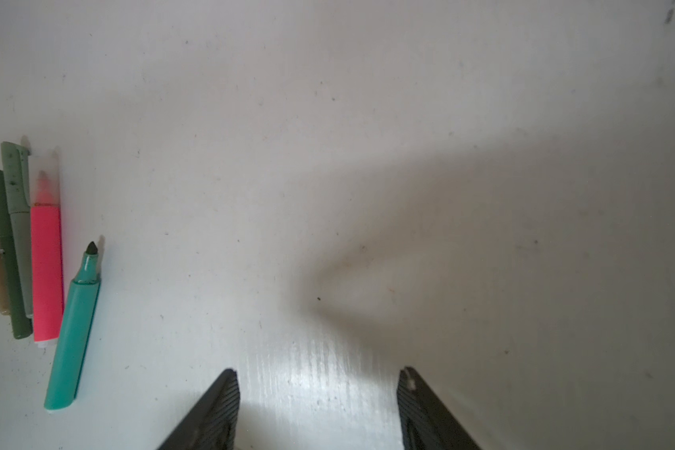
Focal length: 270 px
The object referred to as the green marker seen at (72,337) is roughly 11.6 centimeters long.
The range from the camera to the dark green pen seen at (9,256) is 22.3 centimeters.
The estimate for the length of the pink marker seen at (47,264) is 13.4 centimeters.
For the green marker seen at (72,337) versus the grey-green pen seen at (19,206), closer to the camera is the green marker.
